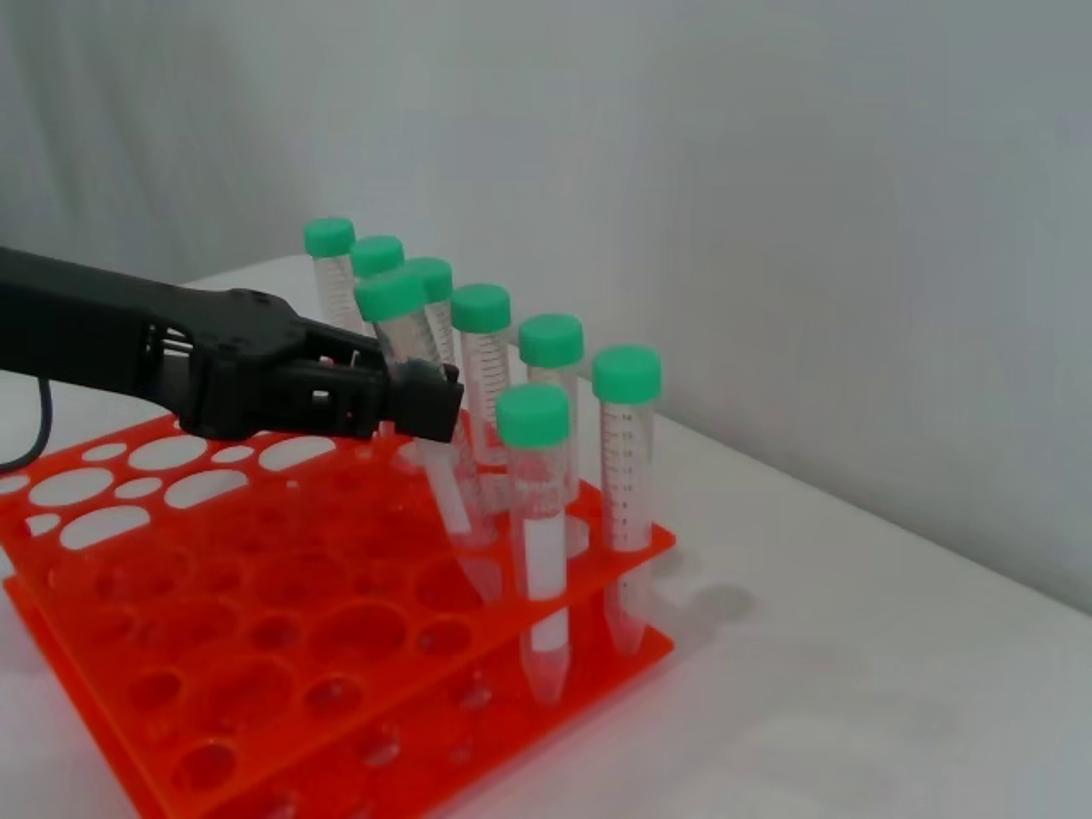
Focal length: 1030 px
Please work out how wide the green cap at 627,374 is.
2.0 cm
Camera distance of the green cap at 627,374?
29.5 cm
